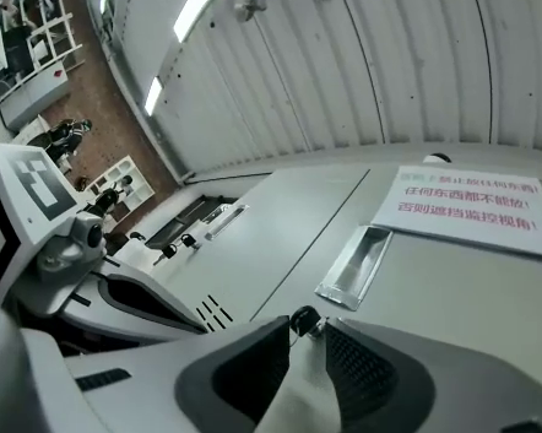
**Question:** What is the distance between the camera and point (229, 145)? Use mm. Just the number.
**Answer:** 2808

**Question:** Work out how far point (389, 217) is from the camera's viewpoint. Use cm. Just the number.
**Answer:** 18.6

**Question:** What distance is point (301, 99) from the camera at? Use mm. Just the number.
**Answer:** 1523

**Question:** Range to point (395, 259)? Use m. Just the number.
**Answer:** 0.147

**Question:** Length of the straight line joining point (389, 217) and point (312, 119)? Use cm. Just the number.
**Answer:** 166.9

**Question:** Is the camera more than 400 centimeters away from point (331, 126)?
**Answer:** no

